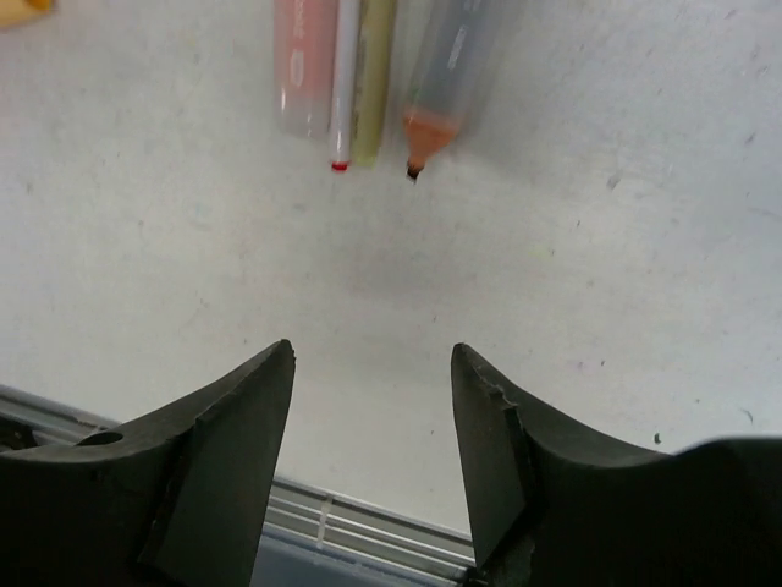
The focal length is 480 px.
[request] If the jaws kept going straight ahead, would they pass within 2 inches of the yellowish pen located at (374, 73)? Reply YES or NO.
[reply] YES.
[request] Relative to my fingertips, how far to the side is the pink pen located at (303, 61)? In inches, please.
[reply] Left: 1.1 inches.
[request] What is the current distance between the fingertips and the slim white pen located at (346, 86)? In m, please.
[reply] 0.107 metres.
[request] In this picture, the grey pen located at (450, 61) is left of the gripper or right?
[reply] Right.
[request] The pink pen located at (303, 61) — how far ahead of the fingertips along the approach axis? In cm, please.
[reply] 10.1 centimetres.
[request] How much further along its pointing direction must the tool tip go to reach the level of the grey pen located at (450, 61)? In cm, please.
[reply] 9.1 centimetres.
